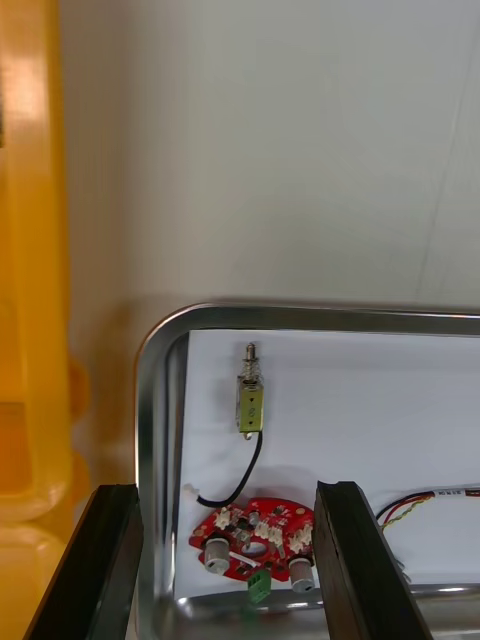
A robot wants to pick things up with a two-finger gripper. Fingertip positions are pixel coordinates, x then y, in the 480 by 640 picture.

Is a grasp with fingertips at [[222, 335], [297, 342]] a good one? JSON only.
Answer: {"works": false, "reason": "slips"}

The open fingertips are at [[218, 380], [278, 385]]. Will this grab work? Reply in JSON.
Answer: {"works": true}

